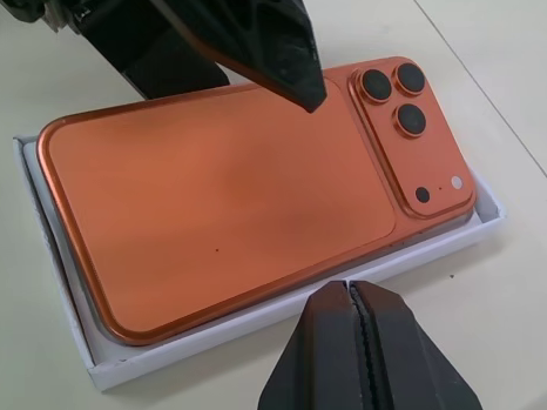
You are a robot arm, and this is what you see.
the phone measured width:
3 inches
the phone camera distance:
6 inches
